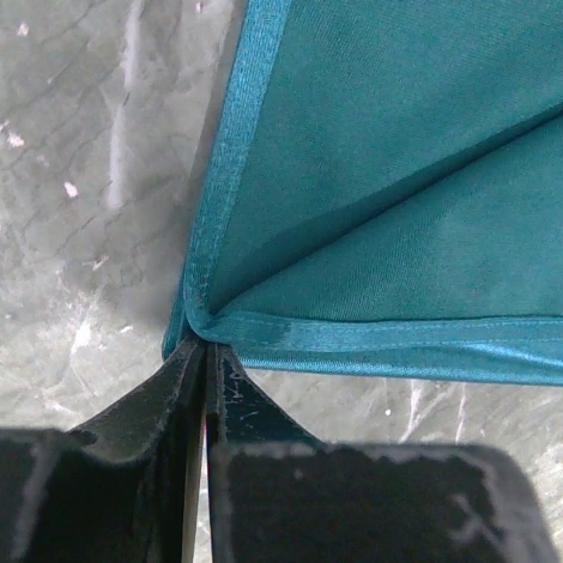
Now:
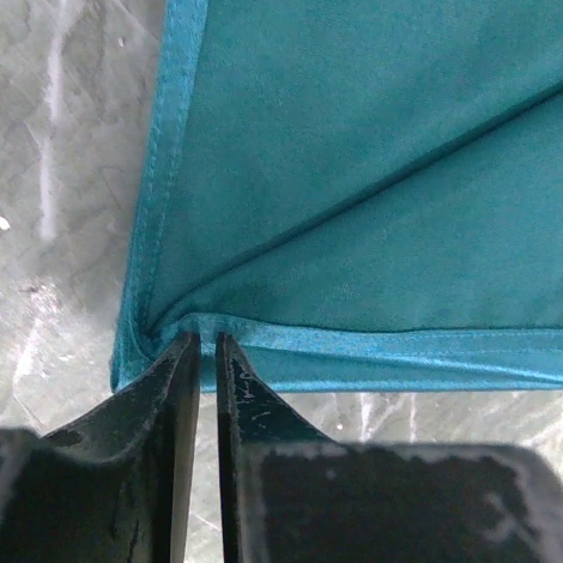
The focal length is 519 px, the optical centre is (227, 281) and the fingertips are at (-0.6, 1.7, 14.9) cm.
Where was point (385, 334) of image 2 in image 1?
[441, 321]
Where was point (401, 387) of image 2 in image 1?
[451, 376]
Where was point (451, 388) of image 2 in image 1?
[502, 380]
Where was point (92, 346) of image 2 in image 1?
[150, 319]
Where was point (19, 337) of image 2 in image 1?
[79, 306]
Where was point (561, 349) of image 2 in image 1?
out of view
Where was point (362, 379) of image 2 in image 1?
[414, 364]
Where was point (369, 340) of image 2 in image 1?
[424, 327]
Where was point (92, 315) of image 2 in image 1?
[151, 287]
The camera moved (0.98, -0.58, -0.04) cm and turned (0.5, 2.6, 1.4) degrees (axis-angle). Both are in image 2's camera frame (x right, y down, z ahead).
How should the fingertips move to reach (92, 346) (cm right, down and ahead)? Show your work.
Match in image 1: (150, 319)
Lens distortion: small
With the camera's turn undone = (150, 319) rotated by (-0.5, -2.6, -1.4) degrees = (127, 326)
Disparity in x = 127 − 92 = 35 px
Pixels from centre = 127 − 227 = -100 px
Depth = (focal length × move right − pixels from centre × move ahead) ÷ disparity = (519 × 0.98 − (-100) × (-0.04)) ÷ 35 = (508.62 − 4) ÷ 35 = 504.62 ÷ 35 = 14.4 cm
Right of the camera = (x − centre x) × depth ÷ focal length = (92 − 227) × 14.4 ÷ 519 = -3.7 cm
Down from the camera = (y − centre y) × depth ÷ focal length = (346 − 281) × 14.4 ÷ 519 = 1.8 cm
From the fingertips = (right, down, depth) − fingertips = (-3.7, 1.8, 14.4) − (-0.6, 1.7, 14.9) = (-3.1, 0.1, -0.5) cm
Between the fingers? maybe
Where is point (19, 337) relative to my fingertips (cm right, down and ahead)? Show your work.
Match in image 1: (79, 306)
Lens distortion: small
With the camera's turn undone = (79, 306) rotated by (-0.5, -2.6, -1.4) degrees = (54, 315)
Disparity in x = 54 − 19 = 35 px
Pixels from centre = 54 − 227 = -173 px
Depth = (focal length × move right − pixels from centre × move ahead) ÷ disparity = (519 × 0.98 − (-173) × (-0.04)) ÷ 35 = (508.62 − 6.92) ÷ 35 = 501.7 ÷ 35 = 14.3 cm
Right of the camera = (x − centre x) × depth ÷ focal length = (19 − 227) × 14.3 ÷ 519 = -5.7 cm
Down from the camera = (y − centre y) × depth ÷ focal length = (337 − 281) × 14.3 ÷ 519 = 1.5 cm
From the fingertips = (right, down, depth) − fingertips = (-5.7, 1.5, 14.3) − (-0.6, 1.7, 14.9) = (-5.1, -0.2, -0.6) cm
Between the fingers? no
